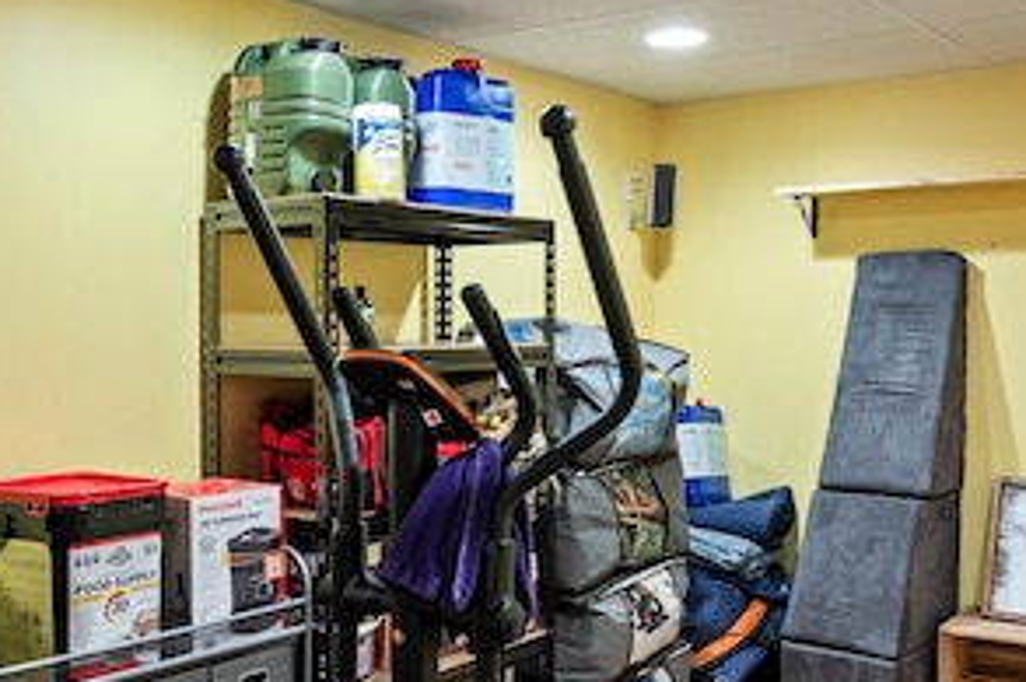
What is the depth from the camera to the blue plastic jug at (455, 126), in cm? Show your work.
Edge pixels: (461, 58), (461, 209)
Actual size parallel to the image plane ≈ 38.2 cm
Apparent size = 209 - 58 = 151 px
Focal length ≈ 1260 px
Depth = focal length × actual size / apparent size = 1260 × 38.2 / 151 = 318.8 cm
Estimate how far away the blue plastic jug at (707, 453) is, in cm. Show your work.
Edge pixels: (697, 399), (708, 506)
Actual size parallel to the image plane ≈ 39.1 cm
Apparent size = √((708 - 697)² + (506 - 399)²) = 108 px
Depth = focal length × actual size / apparent size = 1260 × 39.1 / 108 = 456.2 cm
